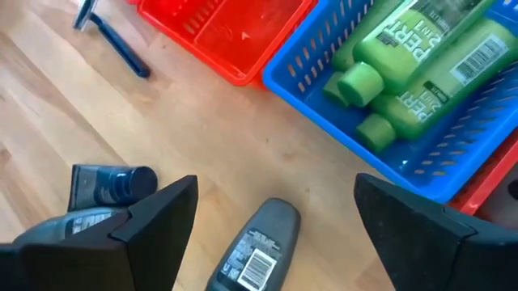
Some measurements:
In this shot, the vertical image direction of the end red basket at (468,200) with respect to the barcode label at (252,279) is up.
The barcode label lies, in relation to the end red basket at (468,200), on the left side of it in the image.
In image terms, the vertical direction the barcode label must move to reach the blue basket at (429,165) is up.
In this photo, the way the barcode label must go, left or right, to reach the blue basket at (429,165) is right.
